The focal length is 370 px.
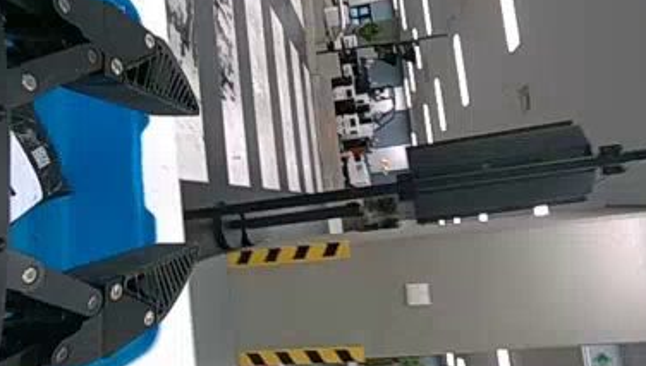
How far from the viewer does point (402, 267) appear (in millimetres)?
2235

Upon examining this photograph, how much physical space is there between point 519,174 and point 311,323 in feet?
4.914

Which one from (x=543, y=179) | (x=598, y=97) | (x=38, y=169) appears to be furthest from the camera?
(x=598, y=97)

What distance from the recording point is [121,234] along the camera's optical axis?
33.0 cm

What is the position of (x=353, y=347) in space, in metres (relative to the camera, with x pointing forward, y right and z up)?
(2.261, 0.181, -0.995)

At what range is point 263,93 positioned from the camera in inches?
142.88

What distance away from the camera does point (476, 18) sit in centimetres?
535.1

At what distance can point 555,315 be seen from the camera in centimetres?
207.8

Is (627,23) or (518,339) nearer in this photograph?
(518,339)

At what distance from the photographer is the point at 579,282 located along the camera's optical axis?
2063mm

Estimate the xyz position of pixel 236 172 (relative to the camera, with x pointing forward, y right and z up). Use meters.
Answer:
(2.748, -0.639, 0.077)

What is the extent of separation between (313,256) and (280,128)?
84.26 inches

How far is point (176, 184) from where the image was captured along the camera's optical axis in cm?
52.6

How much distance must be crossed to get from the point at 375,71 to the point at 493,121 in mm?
3851

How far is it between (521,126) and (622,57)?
1.788 m

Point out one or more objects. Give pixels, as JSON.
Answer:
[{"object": "packet", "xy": [38, 157]}]

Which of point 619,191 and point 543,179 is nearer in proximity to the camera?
point 543,179

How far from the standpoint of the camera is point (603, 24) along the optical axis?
103.44 inches
